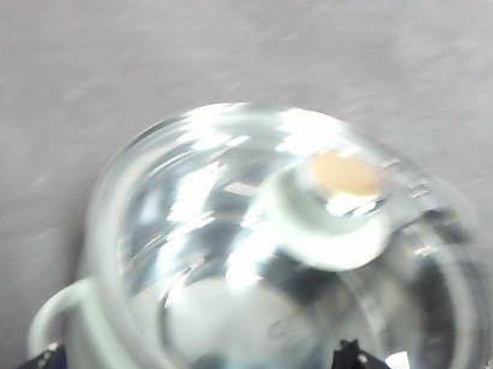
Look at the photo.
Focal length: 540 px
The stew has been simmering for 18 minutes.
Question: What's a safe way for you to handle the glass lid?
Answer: Grip it firmly by the knob and set it down gently, since glass can crack.

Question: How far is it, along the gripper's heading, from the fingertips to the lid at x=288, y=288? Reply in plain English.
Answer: It's 29.5cm.

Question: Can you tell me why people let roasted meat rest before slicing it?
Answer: Resting helps the meat hold on to its juices, so less runs out when it's cut.

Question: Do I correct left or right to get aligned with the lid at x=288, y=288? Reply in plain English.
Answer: Easy: right.

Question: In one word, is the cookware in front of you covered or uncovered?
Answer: Covered

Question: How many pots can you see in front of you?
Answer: Just one

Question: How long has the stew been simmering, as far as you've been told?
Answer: 18 minutes

